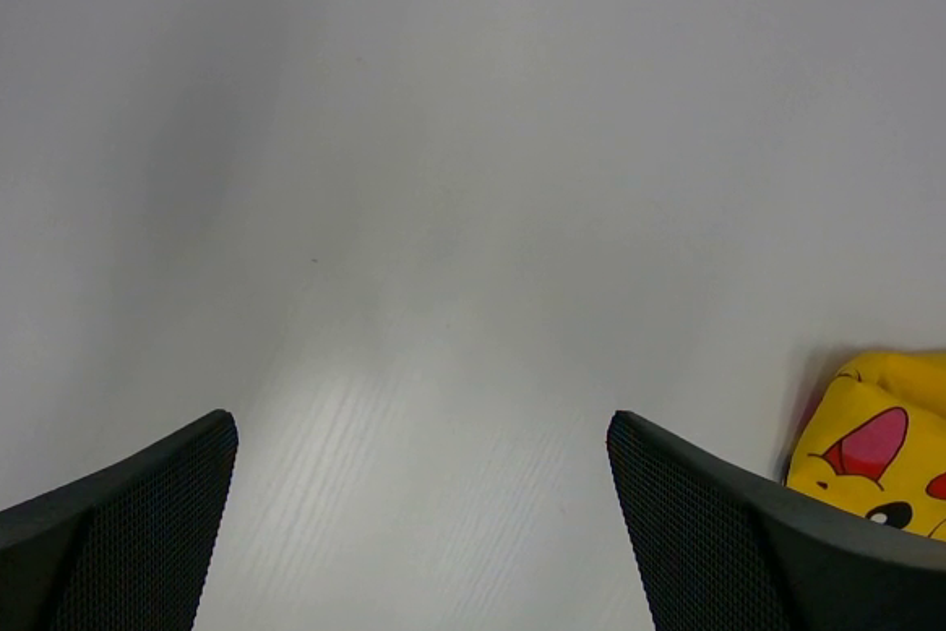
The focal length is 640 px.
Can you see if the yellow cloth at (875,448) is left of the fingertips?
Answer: no
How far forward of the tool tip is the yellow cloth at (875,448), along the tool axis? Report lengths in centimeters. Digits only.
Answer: 11.7
